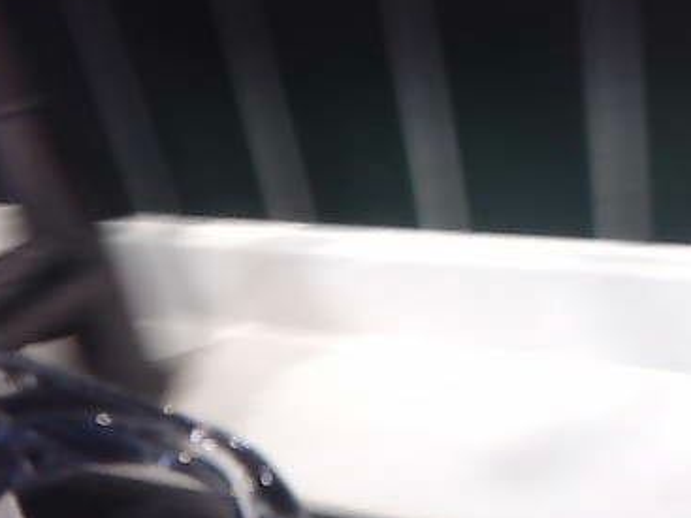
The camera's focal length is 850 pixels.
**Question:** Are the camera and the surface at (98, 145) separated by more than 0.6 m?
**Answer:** No.

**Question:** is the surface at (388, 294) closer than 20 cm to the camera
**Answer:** No.

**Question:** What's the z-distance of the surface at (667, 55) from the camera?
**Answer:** ~30.1 cm.

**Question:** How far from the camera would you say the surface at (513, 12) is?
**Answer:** ~31.8 cm.

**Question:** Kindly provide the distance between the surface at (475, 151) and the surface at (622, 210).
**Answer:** ~6.4 cm.

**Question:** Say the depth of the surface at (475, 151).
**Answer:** ~35.2 cm.

